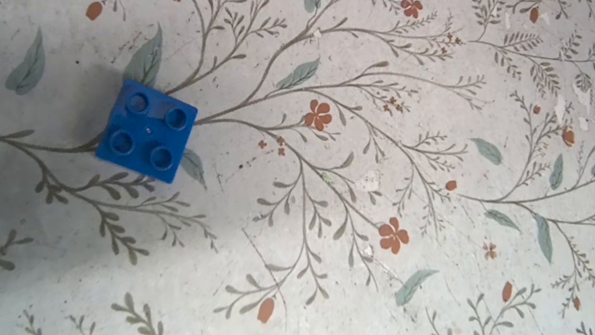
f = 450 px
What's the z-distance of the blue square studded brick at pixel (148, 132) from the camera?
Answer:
Around 18.1 centimetres
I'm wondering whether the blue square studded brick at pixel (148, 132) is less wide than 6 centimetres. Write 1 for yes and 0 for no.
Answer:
1
